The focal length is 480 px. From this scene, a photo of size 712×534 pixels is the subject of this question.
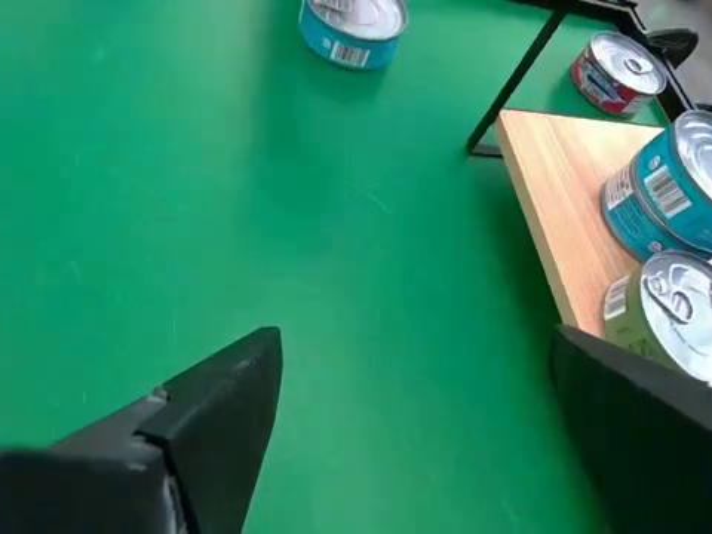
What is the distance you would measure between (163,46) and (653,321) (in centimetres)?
36.4

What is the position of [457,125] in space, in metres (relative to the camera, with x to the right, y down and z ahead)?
(0.084, -0.117, 0.398)

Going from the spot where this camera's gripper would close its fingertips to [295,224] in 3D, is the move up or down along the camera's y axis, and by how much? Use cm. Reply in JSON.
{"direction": "up", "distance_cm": 4.5}

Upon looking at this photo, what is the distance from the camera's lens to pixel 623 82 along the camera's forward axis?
443 mm

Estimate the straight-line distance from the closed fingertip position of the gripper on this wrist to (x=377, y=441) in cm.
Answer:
16.8

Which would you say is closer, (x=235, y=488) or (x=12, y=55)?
(x=235, y=488)

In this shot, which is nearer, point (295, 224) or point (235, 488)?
point (235, 488)

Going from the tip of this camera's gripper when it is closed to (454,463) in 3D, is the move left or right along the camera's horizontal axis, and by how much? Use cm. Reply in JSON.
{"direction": "right", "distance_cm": 4.2}

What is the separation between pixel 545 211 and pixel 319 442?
0.201 meters

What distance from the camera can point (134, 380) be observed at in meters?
0.240

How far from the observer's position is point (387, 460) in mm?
256

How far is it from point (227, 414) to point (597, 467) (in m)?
0.067

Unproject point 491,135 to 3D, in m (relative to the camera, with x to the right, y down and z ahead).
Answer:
(0.113, -0.110, 0.401)

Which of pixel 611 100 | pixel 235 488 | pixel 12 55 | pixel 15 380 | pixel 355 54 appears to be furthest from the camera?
pixel 611 100

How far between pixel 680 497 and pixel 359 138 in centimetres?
32.2

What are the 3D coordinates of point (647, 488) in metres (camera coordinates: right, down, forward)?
(0.045, 0.035, 0.074)

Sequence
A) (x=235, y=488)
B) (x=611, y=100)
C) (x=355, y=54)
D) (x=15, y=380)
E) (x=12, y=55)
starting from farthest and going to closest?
1. (x=611, y=100)
2. (x=355, y=54)
3. (x=12, y=55)
4. (x=15, y=380)
5. (x=235, y=488)

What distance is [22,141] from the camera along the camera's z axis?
0.284 meters

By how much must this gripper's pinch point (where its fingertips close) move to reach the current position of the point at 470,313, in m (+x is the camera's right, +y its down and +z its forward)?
(0.062, 0.012, 0.205)

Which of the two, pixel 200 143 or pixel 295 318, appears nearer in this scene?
pixel 295 318

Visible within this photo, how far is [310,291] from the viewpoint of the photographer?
29.0 centimetres

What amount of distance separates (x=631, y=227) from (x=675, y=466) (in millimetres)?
280

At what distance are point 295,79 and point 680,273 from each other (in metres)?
0.293

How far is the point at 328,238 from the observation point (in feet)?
1.021

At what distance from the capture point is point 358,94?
0.382 metres

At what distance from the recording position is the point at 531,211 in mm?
315

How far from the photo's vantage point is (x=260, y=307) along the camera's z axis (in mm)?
276
